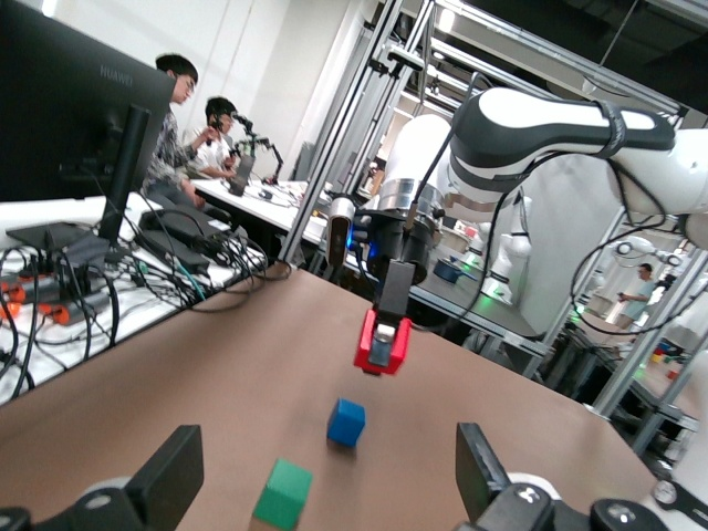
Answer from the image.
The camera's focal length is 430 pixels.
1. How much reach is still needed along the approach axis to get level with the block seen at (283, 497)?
Around 0.308 m forward.
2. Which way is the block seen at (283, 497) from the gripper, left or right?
left
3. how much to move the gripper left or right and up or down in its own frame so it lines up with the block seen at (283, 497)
It's 0.075 m left and 0.228 m down in the gripper's frame.
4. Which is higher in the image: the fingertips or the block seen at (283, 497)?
In the image, the fingertips appear higher than the block seen at (283, 497).
